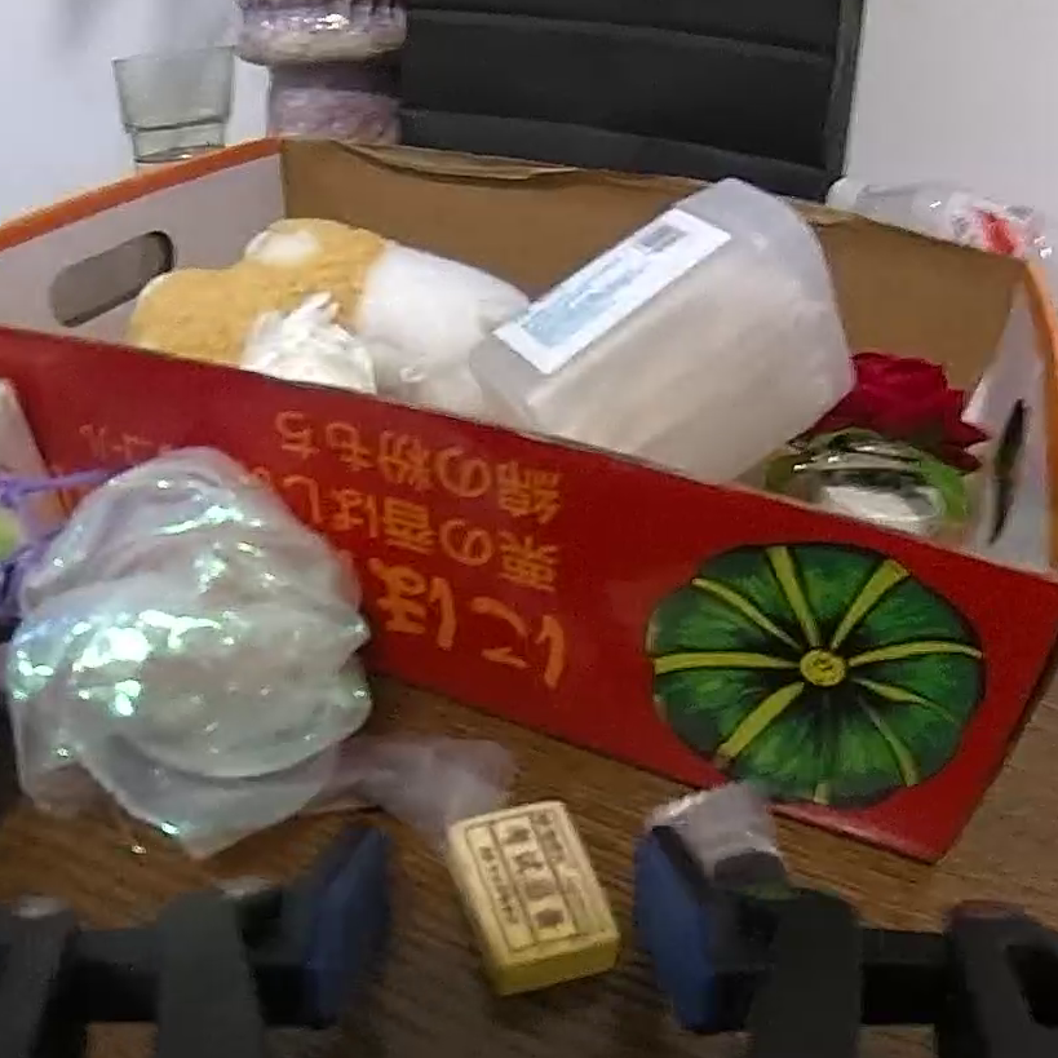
In image coordinates where y increases downward, which object has the bigger y value: the small yellow block near column 518, row 863 or the plush toy?

The small yellow block.

Measuring horizontal pixel position from the image's left edge, is the small yellow block near column 518, row 863 farther from that edge than the red rose near column 898, row 397?

No.

If you flipped this picture across its vertical axis, on which side of the red rose near column 898, row 397 would the plush toy be: right or left?

Right.

